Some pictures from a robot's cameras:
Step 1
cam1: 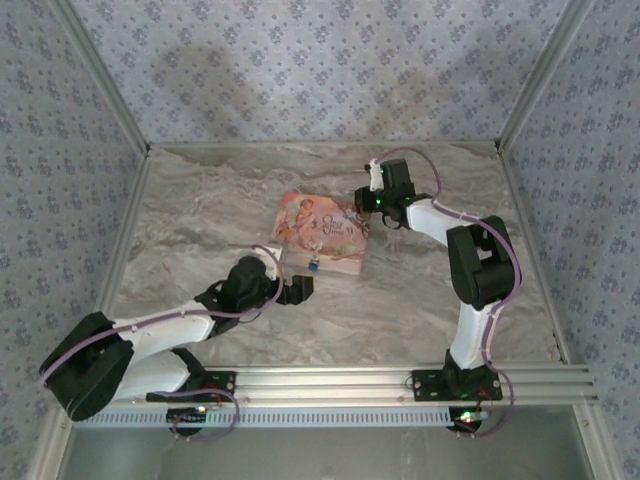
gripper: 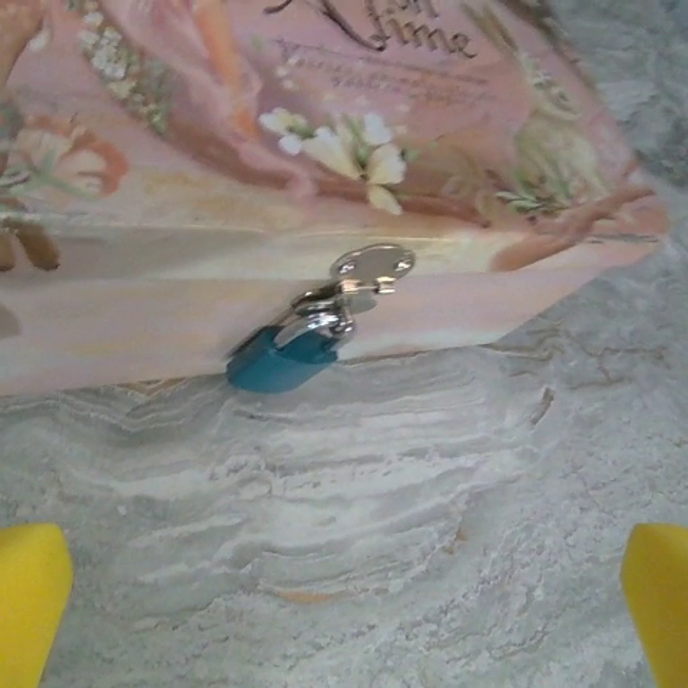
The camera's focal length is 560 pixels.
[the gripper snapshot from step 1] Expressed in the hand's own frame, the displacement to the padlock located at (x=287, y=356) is 0.016 m to the left, 0.001 m up and 0.072 m forward.
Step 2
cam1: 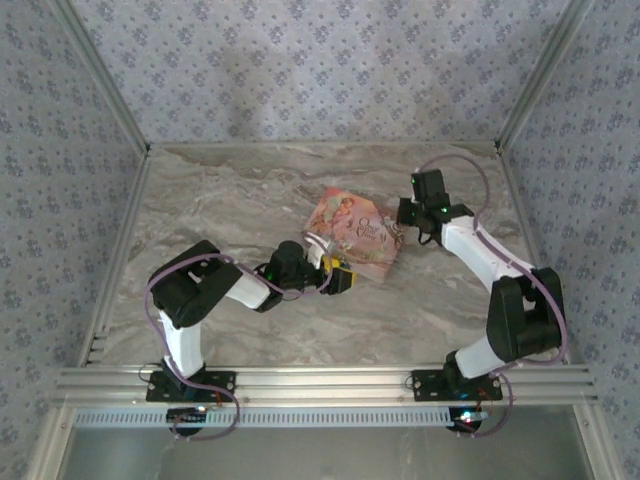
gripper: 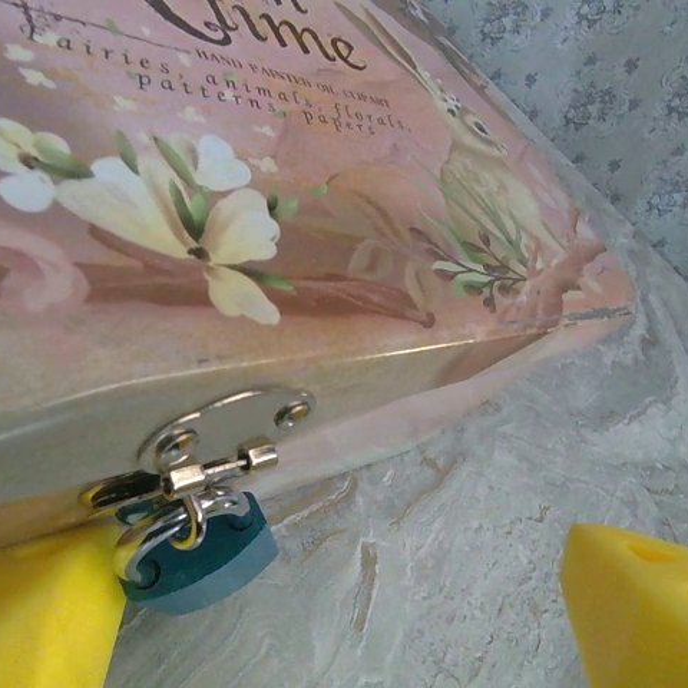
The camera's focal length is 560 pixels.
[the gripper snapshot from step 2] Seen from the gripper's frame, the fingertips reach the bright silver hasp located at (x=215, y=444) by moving 0.016 m to the left, 0.030 m up and 0.011 m back.
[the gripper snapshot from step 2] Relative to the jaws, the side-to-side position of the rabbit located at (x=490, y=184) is 0.032 m to the right.
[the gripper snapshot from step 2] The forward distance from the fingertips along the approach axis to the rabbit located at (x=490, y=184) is 0.057 m.
